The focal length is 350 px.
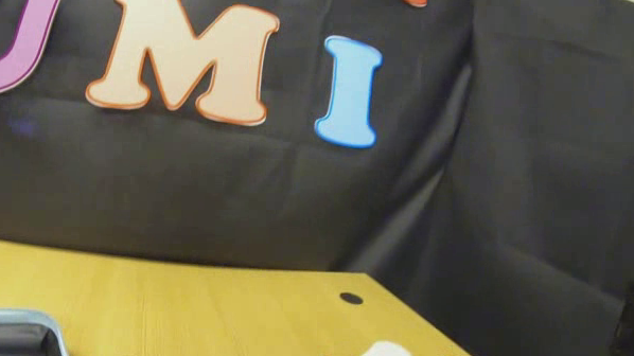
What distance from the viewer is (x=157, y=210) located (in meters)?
0.605

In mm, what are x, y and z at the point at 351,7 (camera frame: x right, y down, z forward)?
(112, -477, 745)

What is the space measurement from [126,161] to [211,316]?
358 mm

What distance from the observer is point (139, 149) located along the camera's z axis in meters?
0.567

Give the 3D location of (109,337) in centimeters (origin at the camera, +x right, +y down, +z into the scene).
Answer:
(-26.3, 23.5, 33.4)

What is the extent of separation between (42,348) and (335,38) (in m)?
0.834

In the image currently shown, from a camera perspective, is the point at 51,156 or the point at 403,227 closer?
the point at 51,156

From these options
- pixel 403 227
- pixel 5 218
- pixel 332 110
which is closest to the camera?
pixel 5 218

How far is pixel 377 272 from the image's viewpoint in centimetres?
92.8

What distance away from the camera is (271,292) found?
2.078 feet

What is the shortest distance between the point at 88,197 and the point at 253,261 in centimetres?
39.0

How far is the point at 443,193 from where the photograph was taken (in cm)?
94.3

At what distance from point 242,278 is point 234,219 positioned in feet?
0.466

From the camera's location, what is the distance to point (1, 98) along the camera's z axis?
0.404m

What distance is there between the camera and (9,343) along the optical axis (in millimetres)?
198

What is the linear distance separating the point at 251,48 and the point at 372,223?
1.825ft

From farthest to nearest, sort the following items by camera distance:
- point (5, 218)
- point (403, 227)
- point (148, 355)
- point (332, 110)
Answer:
point (403, 227), point (332, 110), point (5, 218), point (148, 355)

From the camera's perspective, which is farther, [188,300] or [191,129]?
[191,129]

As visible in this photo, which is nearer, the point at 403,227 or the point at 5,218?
the point at 5,218

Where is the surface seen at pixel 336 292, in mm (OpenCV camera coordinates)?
(53, 289, 725)

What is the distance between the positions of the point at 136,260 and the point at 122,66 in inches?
17.48

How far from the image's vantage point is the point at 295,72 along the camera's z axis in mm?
699

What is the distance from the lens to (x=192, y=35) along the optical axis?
0.575 metres
